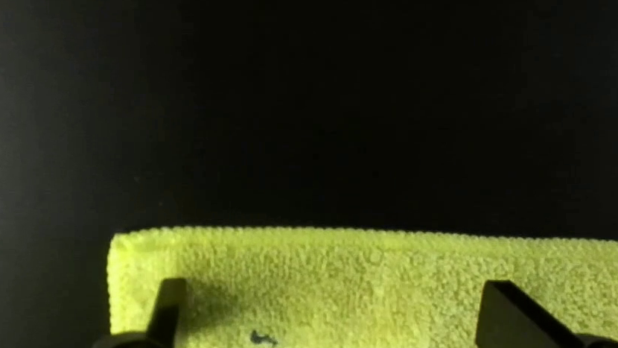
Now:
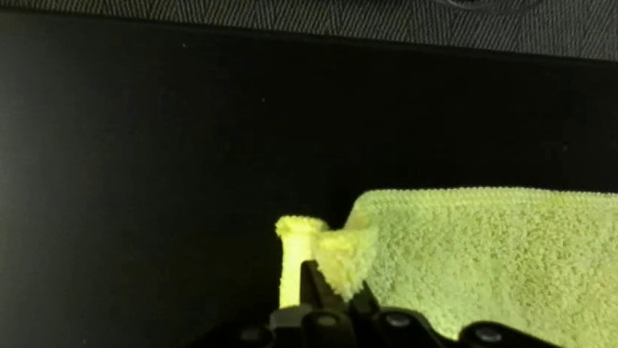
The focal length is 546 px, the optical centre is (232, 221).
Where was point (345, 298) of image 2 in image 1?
on the gripper
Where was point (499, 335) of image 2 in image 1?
on the gripper
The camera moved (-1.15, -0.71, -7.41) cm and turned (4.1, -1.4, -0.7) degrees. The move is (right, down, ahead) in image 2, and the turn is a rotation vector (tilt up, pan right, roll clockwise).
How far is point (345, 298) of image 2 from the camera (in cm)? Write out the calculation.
In image 1: it moves with the camera, so can't triangulate
Depth by eye ≈ 14.7 cm
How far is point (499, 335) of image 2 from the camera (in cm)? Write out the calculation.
In image 1: it moves with the camera, so can't triangulate
Depth by eye ≈ 11.9 cm
